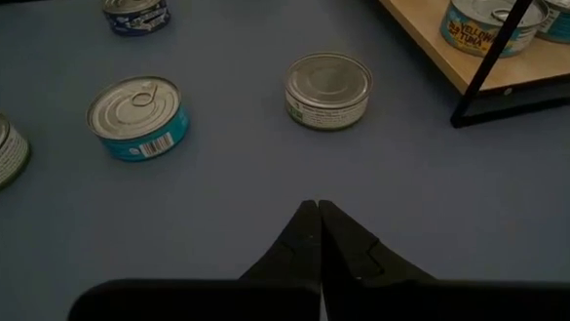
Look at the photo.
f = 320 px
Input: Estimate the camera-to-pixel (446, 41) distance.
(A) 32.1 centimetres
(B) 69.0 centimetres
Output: (A)
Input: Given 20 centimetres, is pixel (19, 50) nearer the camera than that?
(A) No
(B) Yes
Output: (A)
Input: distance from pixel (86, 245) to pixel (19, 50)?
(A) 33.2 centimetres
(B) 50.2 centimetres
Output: (A)
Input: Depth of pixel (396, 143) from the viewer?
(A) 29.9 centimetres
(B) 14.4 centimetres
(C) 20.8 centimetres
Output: (A)
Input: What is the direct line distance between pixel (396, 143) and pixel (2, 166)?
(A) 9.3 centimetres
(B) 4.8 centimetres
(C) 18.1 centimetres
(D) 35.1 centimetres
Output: (D)
